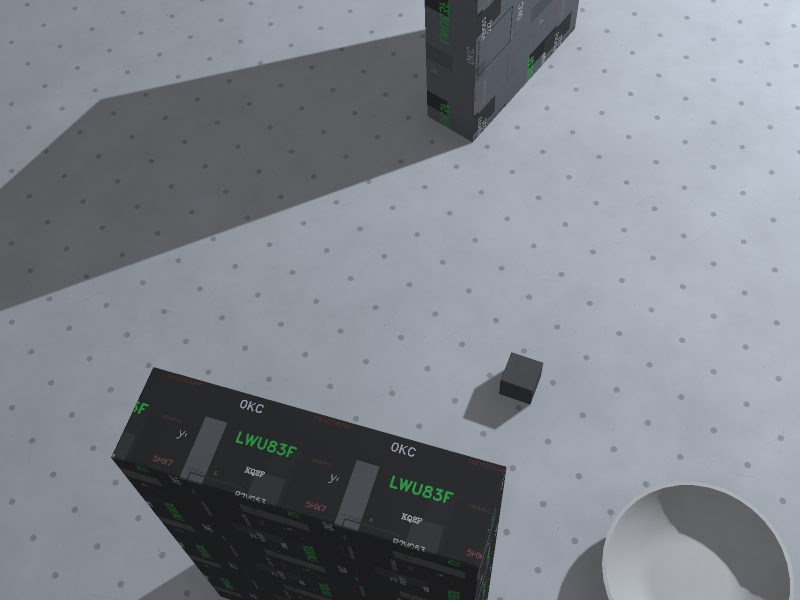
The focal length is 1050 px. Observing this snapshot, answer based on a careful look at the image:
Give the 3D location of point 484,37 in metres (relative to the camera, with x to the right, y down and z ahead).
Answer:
(0.074, -0.229, 0.917)

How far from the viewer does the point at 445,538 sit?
52.7cm

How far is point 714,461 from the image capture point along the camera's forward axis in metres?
0.864

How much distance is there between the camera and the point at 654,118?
3.402ft

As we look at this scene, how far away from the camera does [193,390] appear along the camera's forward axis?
572 mm

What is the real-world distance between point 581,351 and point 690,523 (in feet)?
0.566

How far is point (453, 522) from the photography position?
1.743 feet

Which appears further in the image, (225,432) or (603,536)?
(603,536)

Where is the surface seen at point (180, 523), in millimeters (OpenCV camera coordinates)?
(-134, 136, 642)

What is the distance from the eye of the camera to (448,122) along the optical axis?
40.63 inches

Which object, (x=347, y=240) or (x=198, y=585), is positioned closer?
(x=198, y=585)

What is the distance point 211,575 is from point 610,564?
29.9 cm

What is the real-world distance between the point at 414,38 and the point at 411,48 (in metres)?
0.014

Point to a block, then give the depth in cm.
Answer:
(520, 378), 87.6 cm

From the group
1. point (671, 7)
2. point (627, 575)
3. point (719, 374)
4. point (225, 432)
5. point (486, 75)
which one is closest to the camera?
point (225, 432)

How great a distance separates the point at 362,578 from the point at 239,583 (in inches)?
6.63

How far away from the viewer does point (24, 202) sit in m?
1.018

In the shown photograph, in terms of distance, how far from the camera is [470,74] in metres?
0.949
